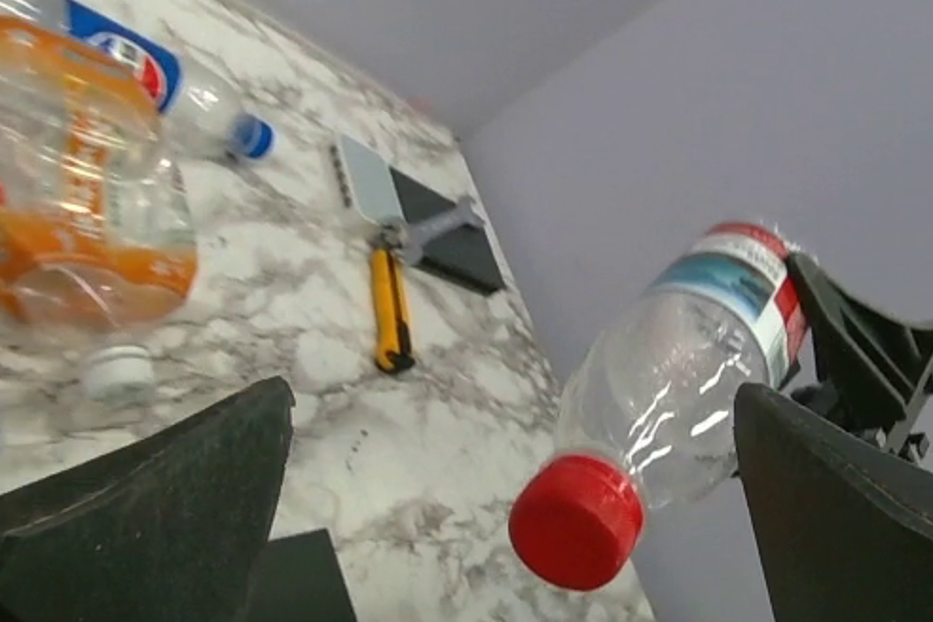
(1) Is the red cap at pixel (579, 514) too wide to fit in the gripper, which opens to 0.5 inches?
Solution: yes
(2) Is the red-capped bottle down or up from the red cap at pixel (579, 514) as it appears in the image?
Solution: up
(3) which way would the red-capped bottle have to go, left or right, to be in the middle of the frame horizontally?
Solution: left
